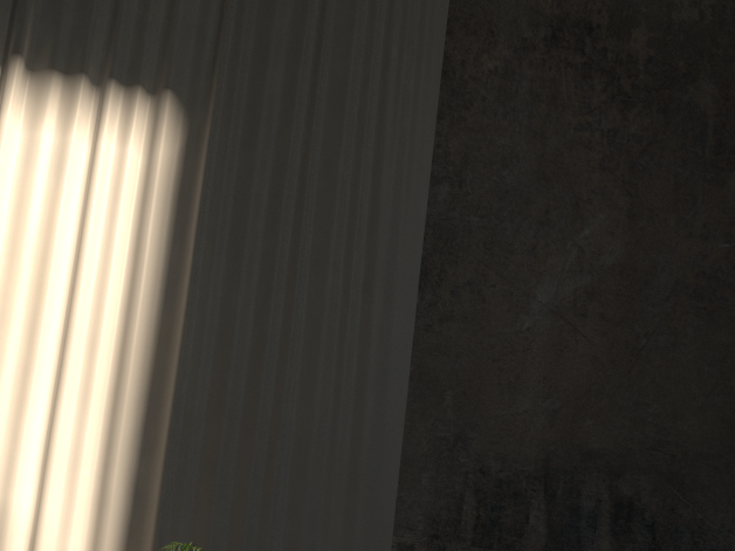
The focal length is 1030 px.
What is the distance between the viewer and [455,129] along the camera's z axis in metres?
7.83

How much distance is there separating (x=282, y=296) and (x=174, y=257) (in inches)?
30.6

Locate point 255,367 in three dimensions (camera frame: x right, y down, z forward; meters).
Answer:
(-0.75, 0.62, 6.85)

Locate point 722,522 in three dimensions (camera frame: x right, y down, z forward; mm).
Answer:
(2609, 1825, 7686)

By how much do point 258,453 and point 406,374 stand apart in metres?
1.19

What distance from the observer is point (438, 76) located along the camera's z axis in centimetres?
772

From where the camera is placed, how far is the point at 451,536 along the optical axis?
7130 mm

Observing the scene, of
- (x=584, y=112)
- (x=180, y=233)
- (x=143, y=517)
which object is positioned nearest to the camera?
(x=143, y=517)

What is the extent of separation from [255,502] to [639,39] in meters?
4.69

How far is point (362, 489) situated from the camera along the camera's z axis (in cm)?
686

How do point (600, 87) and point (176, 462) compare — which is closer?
point (176, 462)

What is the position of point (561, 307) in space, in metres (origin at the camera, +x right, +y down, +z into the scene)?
(1.42, 0.24, 7.73)

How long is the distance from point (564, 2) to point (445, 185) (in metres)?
1.80

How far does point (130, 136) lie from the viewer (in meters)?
6.99

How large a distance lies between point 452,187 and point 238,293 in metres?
1.85

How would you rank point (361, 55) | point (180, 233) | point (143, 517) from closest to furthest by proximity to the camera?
1. point (143, 517)
2. point (180, 233)
3. point (361, 55)

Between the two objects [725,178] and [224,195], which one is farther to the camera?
[725,178]

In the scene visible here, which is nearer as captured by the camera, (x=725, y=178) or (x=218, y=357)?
(x=218, y=357)

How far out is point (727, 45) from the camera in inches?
338

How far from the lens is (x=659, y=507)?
7.58 metres

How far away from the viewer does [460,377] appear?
741cm

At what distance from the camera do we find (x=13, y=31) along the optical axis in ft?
22.7

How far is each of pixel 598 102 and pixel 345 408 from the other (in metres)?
3.16
